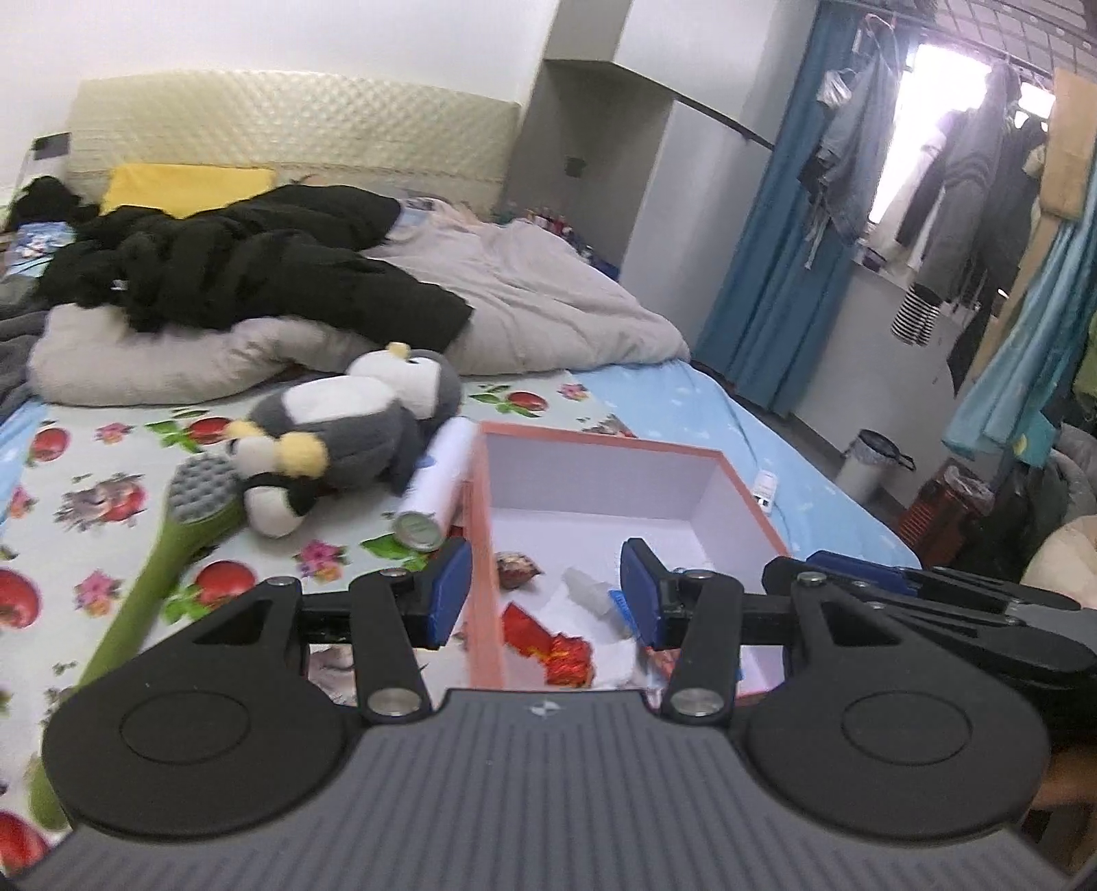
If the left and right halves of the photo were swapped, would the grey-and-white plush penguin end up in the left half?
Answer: No
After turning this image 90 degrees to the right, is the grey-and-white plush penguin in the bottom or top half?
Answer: Top
